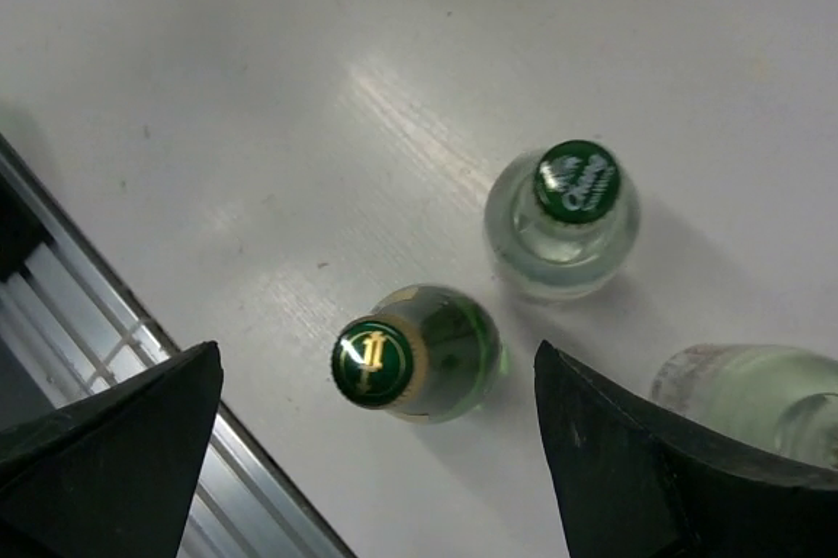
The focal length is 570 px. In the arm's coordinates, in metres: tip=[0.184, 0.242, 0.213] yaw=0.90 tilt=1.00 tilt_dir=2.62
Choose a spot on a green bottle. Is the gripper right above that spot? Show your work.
Green bottle: at (417, 359)
Going straight down, the gripper lands at: (389, 357)
Error right in the picture ≈ 0.007 m
Error up in the picture ≈ -0.001 m
Picture right, in the arm's axes = (cos(yaw), sin(yaw)) = (cos(0.90), sin(0.90)) = (0.622, 0.783)
Picture up, in the arm's axes = (-sin(yaw), cos(yaw)) = (-0.783, 0.622)
Move = error right · picture right + error up · picture up = 0.007 · (0.622, 0.783) + (-0.001) · (-0.783, 0.622) = (0.005, 0.005) m
New position = tip + move = (0.184, 0.242) + (0.005, 0.005) = (0.189, 0.247) m
Distance to move = √(0.005² + 0.005²) = 0.007 m
Lined up (within 0.02 m)? 0.007 < 0.02, so yes
